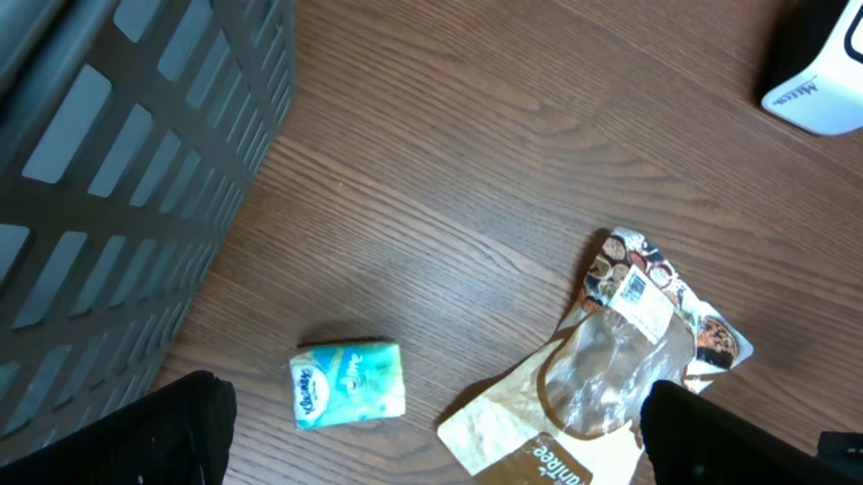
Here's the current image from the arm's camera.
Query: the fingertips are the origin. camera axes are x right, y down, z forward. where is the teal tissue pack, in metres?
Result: (-0.057, 0.062, 0.204)
